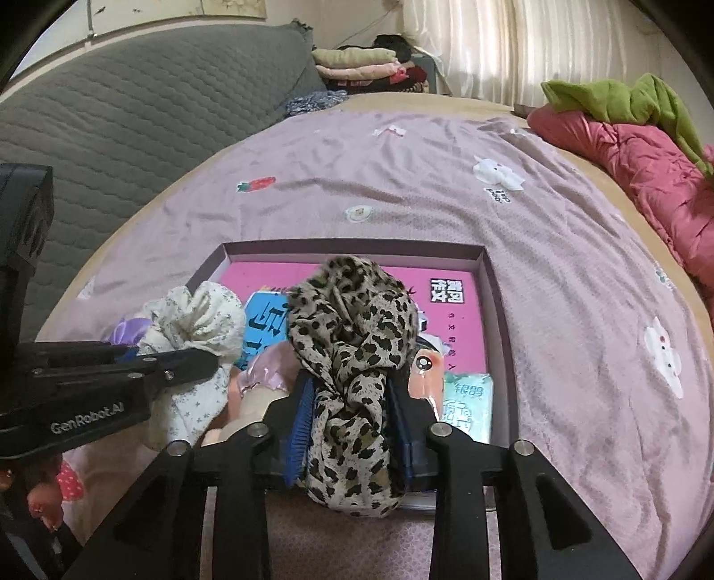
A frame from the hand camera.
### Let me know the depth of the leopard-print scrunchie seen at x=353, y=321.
4.8 inches

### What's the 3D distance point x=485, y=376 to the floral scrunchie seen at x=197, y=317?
7.0 inches

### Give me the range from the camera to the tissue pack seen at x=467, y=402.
5.7 inches

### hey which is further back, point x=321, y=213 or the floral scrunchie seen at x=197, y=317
point x=321, y=213

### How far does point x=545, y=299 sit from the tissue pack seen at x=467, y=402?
5.9 inches

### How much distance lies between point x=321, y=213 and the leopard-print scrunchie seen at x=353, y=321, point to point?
10.8 inches

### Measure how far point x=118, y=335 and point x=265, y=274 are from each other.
6.7 inches

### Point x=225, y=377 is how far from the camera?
5.9 inches

